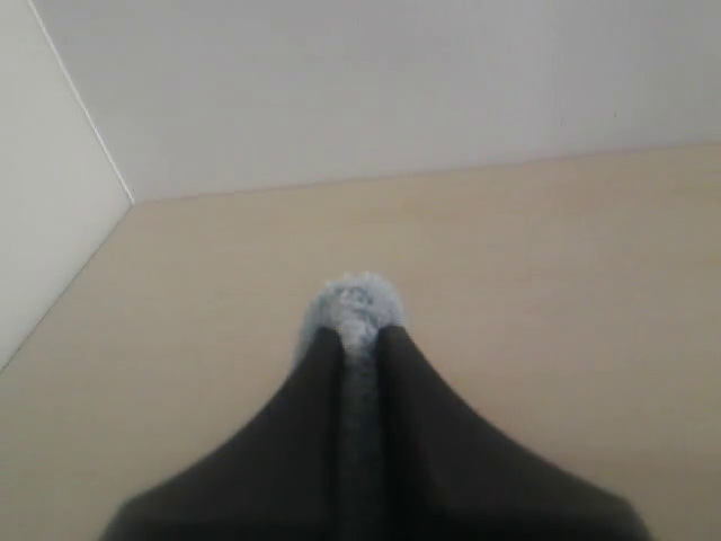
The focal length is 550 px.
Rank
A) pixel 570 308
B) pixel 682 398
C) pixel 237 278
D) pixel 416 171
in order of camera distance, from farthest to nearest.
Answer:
pixel 416 171 → pixel 237 278 → pixel 570 308 → pixel 682 398

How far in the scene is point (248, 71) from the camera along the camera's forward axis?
622 millimetres

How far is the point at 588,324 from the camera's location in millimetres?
418

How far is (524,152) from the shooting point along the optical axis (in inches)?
25.12

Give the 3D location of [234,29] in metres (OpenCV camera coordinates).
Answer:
(-0.132, -0.230, 0.595)

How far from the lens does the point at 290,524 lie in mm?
50

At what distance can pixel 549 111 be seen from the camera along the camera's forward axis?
0.603 metres

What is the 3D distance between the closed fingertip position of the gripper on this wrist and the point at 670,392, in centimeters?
31.6

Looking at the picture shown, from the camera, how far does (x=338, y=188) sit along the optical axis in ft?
2.210

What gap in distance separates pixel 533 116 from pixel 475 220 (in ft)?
0.476

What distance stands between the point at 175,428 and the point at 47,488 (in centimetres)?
9.5

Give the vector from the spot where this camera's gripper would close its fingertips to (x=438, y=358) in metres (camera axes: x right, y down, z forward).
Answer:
(0.060, 0.055, 0.304)

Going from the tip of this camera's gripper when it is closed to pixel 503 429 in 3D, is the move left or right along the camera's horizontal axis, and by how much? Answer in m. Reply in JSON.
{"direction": "right", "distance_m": 0.092}

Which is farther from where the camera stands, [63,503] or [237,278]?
[237,278]

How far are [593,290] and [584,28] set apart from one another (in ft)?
0.880

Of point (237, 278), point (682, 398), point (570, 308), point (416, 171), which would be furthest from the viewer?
point (416, 171)

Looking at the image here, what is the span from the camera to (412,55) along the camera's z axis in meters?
0.585

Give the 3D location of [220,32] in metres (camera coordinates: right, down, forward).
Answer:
(-0.148, -0.229, 0.600)

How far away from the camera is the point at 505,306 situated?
451 millimetres

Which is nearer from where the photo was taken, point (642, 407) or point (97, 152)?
point (642, 407)

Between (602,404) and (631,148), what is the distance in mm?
355

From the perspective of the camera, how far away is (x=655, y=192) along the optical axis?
0.534 metres

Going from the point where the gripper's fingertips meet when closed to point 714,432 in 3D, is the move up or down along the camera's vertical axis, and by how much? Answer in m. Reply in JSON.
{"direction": "down", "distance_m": 0.079}

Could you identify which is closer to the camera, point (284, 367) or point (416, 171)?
point (284, 367)

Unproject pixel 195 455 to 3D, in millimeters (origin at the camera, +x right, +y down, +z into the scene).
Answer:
(-116, 150, 399)

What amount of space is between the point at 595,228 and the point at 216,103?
17.15 inches

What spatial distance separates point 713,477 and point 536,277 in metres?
0.194
